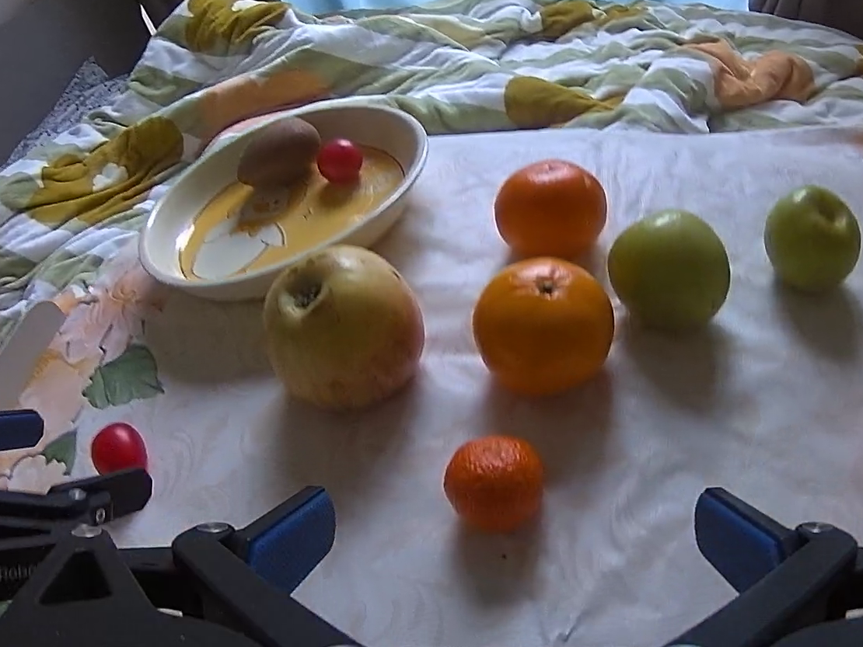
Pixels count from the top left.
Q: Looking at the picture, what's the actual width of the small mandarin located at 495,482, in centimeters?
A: 3.4
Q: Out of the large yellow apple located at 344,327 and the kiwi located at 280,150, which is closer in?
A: large yellow apple
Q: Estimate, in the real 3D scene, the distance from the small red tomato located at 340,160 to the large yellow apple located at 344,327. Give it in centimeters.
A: 17.7
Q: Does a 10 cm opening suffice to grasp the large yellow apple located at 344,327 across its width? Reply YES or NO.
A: YES.
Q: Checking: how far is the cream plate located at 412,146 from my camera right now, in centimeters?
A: 34.0
